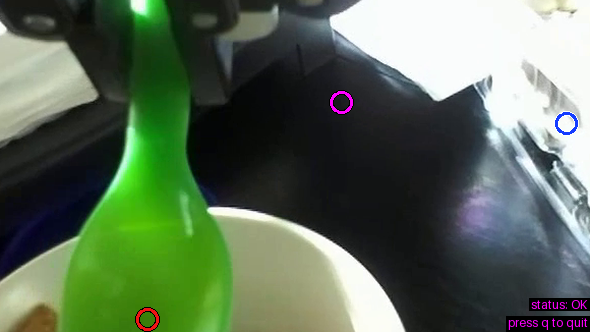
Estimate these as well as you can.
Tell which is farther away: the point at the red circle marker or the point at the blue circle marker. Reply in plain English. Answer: Out of the point at the red circle marker and the point at the blue circle marker, the one further from the camera is the point at the blue circle marker.
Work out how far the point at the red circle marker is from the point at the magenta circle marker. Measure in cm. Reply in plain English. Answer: The vector from the point at the red circle marker to the point at the magenta circle marker has a length of 22.3 centimeters.
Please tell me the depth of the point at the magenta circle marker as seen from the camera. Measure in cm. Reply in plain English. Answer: The range from the camera to the point at the magenta circle marker is 34.8 centimeters.
